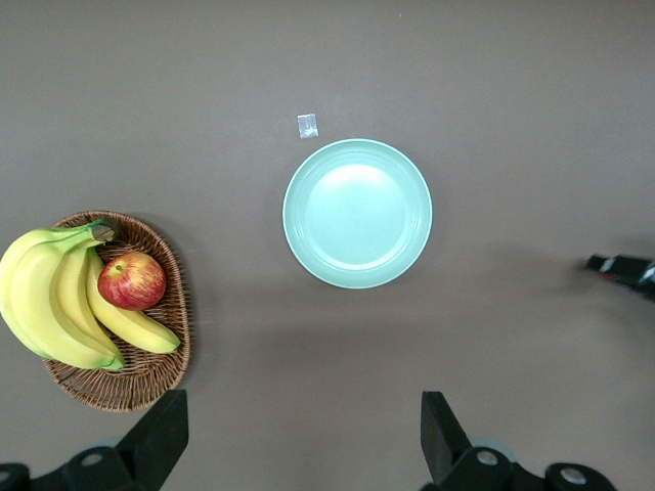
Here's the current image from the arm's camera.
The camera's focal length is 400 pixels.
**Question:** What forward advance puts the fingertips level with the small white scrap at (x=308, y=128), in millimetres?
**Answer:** 386 mm

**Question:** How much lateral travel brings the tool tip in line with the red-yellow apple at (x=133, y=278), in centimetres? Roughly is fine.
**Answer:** Left by 23 cm

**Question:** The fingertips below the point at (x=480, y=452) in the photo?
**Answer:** No

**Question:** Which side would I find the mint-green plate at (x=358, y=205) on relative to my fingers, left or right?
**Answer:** Right

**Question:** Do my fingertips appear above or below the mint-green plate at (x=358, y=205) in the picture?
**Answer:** Below

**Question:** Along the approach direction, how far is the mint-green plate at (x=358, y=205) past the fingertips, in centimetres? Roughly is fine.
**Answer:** 39 cm

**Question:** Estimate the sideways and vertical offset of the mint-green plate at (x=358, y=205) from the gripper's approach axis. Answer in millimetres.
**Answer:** Right by 48 mm and up by 90 mm

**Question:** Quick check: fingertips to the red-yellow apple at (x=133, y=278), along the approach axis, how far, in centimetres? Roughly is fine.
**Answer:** 32 cm

